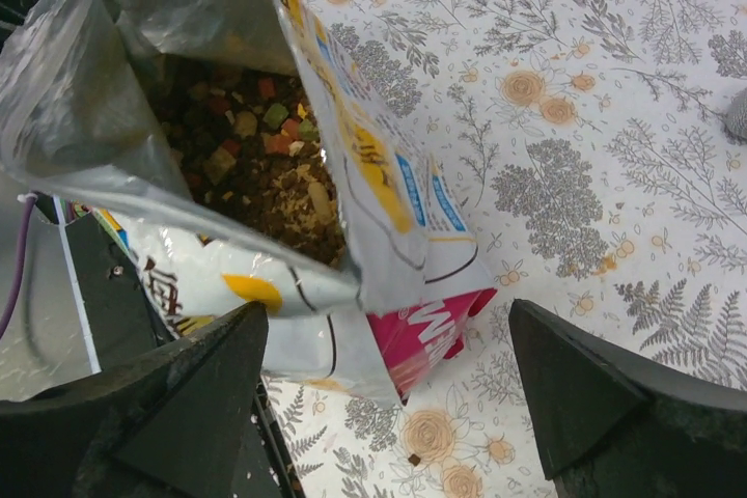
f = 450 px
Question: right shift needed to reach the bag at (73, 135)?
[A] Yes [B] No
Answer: [B]

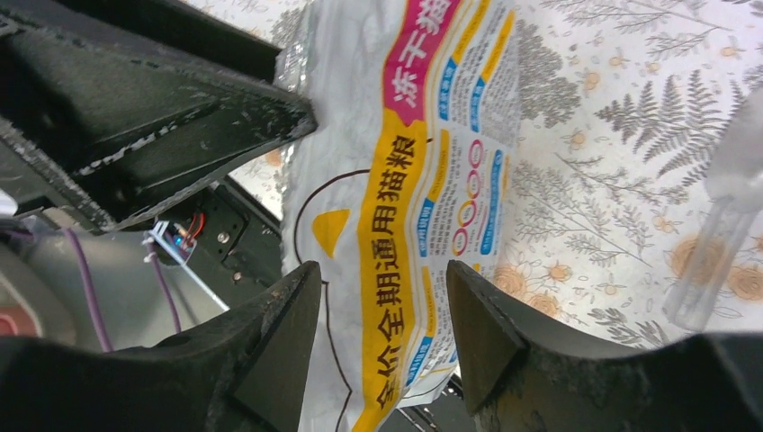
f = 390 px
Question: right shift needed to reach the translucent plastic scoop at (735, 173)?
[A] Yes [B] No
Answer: [A]

